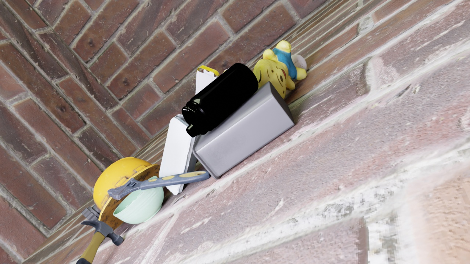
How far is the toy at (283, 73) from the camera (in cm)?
96.5
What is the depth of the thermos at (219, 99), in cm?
78.1
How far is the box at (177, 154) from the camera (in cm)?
93.4
